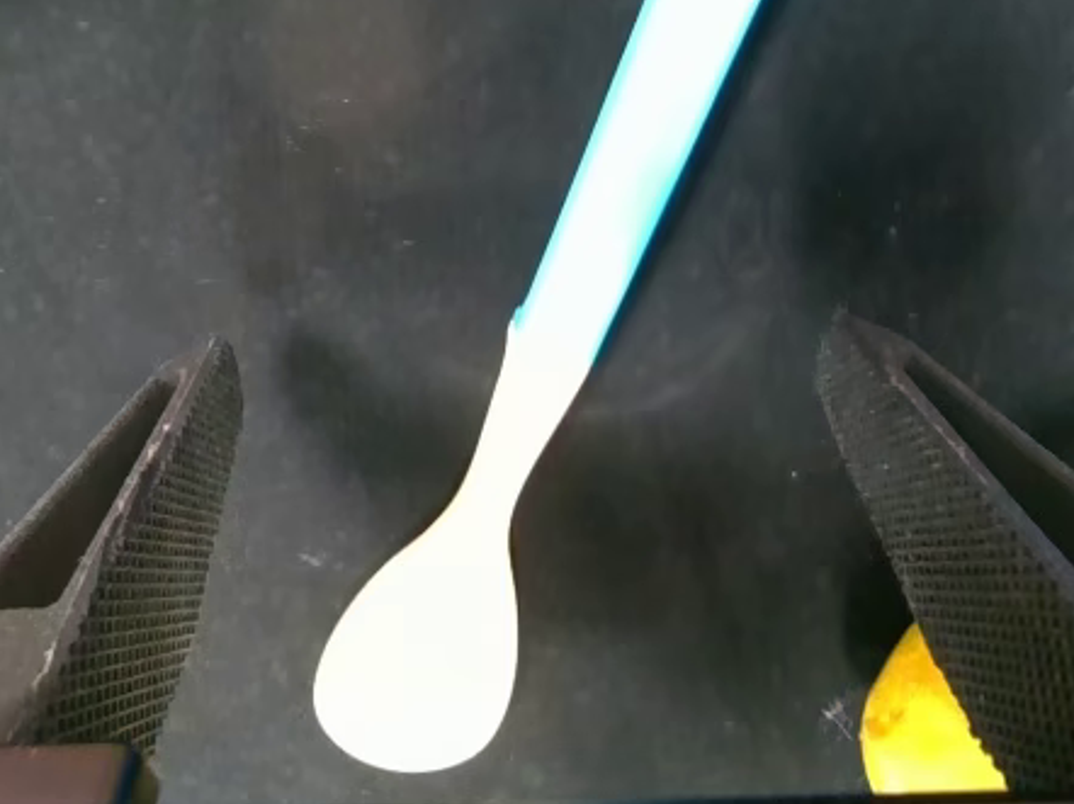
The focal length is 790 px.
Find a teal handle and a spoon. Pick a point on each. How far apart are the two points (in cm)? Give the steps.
Teal handle: pixel (547, 316), depth ~ 13.3 cm
Spoon: pixel (414, 683), depth ~ 15.8 cm
Gap across the image ~ 7.6 cm
Depth gap = 15.8 - 13.3 = 2.5 cm
Distance = sqrt(gap across the image**2 + depth gap**2) = sqrt(7.6**2 + 2.5**2) = 8.0 cm
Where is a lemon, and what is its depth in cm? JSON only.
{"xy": [922, 749], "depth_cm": 13.6}
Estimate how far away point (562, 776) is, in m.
0.182
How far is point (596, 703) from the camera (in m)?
0.173
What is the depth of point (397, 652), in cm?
15.7
